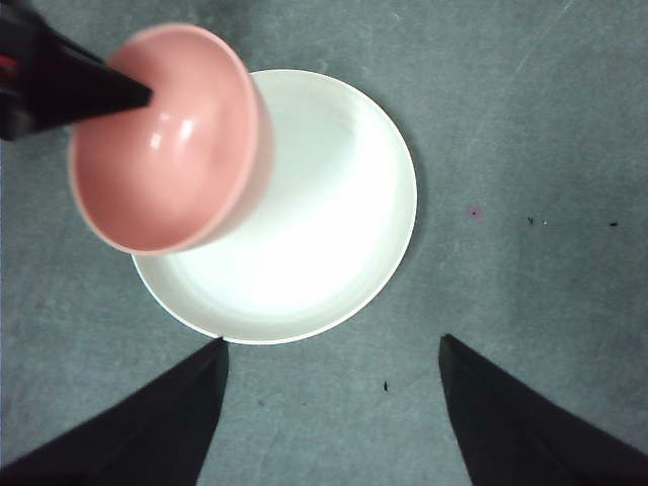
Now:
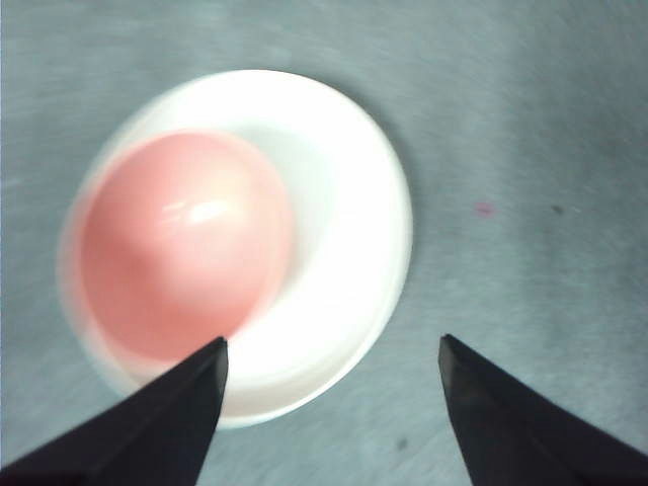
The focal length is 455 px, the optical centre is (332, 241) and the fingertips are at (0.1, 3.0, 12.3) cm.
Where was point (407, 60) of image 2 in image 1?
[427, 87]
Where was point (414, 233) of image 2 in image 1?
[415, 222]
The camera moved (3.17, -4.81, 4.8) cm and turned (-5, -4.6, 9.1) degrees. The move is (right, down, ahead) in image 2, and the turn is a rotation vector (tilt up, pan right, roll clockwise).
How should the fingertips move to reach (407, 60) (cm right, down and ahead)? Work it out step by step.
Same point in image 1: (427, 87)
Lens distortion: small
Corrected for the turn = (427, 87) rotated by (5, 4.6, -9.1) degrees = (439, 21)
Shift in y = 21 - 60 = -39 px
Pixels from centre = 21 - 241 = -220 px
Depth = (focal length · move down - pixels from centre · move ahead) / shift = (455 · (-4.81) - (-220) · 4.8) / (-39) = (-2188.55 - (-1056)) / (-39) = -1132.55 / (-39) = 29.0 cm
Right of the camera = (x - centre x) · depth / focal length = (407 - 332) · 29.0 / 455 = 4.8 cm
Down from the camera = (y - centre y) · depth / focal length = (60 - 241) · 29.0 / 455 = -11.5 cm
From the fingertips = (right, down, depth) - fingertips = (4.8, -11.5, 29.0) - (0.1, 3.0, 12.3) = (4.7, -14.5, 16.7) cm
If I closed now, would that point be between the fingertips? no
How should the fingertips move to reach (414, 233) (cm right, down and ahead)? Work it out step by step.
Same point in image 1: (415, 222)
Lens distortion: small
Corrected for the turn = (415, 222) rotated by (5, 4.6, -9.1) degrees = (447, 165)
Shift in y = 165 - 233 = -68 px
Pixels from centre = 165 - 241 = -76 px
Depth = (focal length · move down - pixels from centre · move ahead) / shift = (455 · (-4.81) - (-76) · 4.8) / (-68) = (-2188.55 - (-364.8)) / (-68) = -1823.75 / (-68) = 26.8 cm
Right of the camera = (x - centre x) · depth / focal length = (414 - 332) · 26.8 / 455 = 4.8 cm
Down from the camera = (y - centre y) · depth / focal length = (233 - 241) · 26.8 / 455 = -0.5 cm
From the fingertips = (right, down, depth) - fingertips = (4.8, -0.5, 26.8) - (0.1, 3.0, 12.3) = (4.7, -3.5, 14.5) cm
If I closed now, would that point be between the fingertips? no
